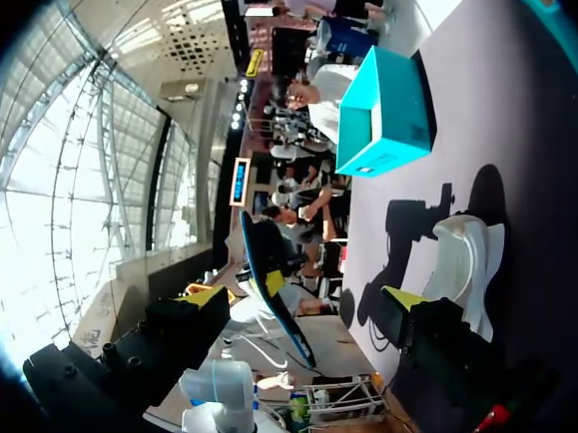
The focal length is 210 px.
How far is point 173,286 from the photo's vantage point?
5246 millimetres

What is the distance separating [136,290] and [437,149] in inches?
227.04

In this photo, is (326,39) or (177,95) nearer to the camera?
(326,39)

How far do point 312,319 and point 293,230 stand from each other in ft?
2.566

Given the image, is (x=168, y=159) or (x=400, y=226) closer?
(x=400, y=226)

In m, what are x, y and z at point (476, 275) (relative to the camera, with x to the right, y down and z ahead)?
(0.236, 0.078, 0.179)

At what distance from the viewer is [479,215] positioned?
0.811ft

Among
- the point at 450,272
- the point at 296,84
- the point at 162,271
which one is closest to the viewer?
the point at 450,272

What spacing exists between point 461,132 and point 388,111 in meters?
0.169

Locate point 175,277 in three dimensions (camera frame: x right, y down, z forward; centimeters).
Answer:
(-341.2, 181.8, 542.4)

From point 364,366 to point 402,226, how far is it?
0.819 metres

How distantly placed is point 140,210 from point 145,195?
1.451 feet

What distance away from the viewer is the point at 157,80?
13.518 ft

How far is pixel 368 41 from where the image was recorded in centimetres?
208.1

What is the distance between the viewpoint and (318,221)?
1690 millimetres

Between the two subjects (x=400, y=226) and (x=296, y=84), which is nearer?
(x=400, y=226)

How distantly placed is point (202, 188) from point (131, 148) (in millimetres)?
2872

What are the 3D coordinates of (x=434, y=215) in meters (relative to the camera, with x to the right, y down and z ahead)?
(0.316, -0.002, 0.378)

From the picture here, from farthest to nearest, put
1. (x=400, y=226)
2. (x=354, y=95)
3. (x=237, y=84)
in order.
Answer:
(x=237, y=84)
(x=354, y=95)
(x=400, y=226)

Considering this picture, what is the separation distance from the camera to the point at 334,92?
3.661ft

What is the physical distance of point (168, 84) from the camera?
4502 mm

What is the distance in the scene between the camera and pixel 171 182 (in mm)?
5631

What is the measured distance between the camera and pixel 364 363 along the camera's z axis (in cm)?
83.7
